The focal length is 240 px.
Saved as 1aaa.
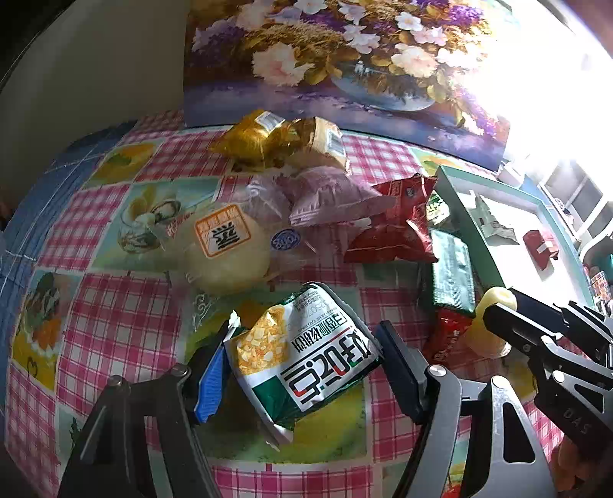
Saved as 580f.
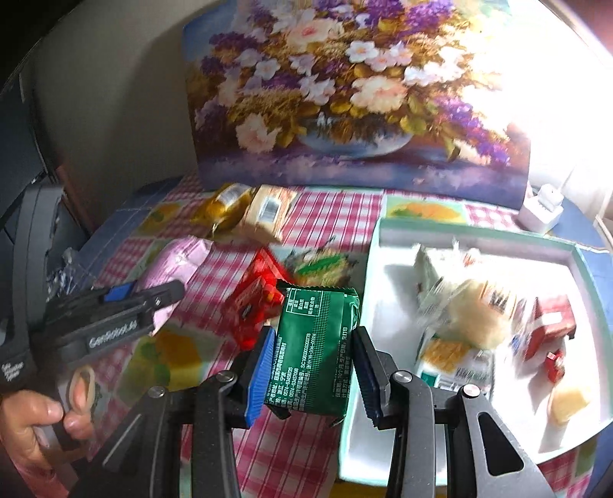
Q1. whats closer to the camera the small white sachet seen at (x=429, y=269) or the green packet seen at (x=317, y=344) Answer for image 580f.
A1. the green packet

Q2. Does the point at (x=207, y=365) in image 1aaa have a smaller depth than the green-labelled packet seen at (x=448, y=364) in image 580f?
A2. yes

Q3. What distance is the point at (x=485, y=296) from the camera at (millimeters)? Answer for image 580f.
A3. 128 mm

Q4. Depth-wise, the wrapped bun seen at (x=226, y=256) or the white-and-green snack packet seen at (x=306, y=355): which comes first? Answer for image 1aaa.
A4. the white-and-green snack packet

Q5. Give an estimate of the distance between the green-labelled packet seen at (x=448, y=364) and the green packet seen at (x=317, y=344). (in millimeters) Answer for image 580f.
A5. 94 mm

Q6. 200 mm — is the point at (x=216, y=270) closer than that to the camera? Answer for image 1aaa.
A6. yes

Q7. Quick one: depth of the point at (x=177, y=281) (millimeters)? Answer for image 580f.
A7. 178 mm

